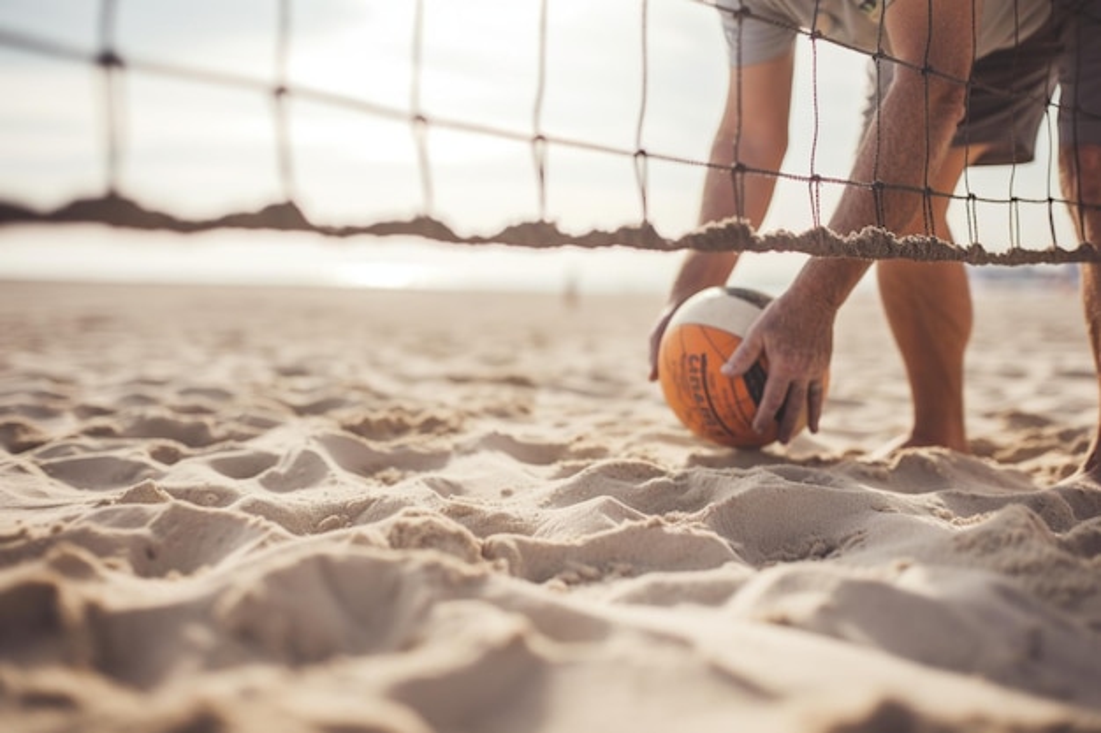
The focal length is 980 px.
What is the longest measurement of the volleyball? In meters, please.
0.20 m.
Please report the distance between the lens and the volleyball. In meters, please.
1.27 m.
